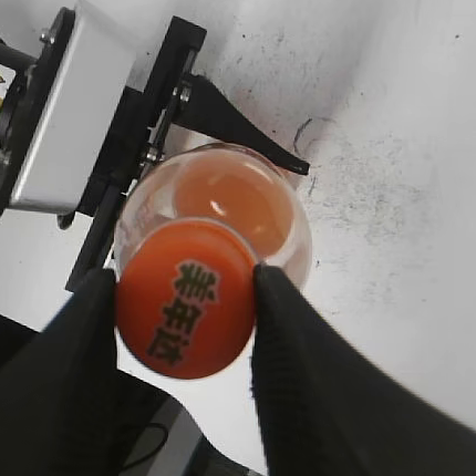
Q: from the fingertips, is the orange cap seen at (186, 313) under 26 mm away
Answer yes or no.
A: yes
